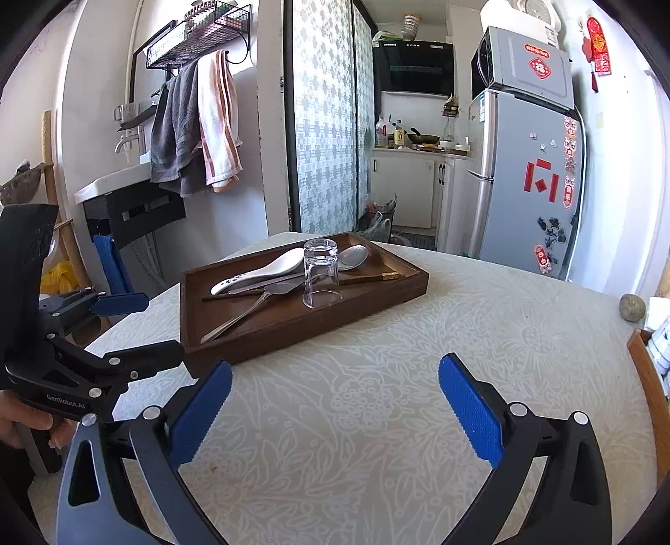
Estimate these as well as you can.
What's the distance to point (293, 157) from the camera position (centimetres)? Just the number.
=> 87.4
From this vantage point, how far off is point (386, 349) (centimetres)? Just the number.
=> 22.5
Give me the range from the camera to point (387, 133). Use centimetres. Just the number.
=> 184.6
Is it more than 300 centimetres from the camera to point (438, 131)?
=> nope
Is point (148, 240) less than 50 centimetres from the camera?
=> nope
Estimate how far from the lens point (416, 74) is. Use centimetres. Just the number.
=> 172.7
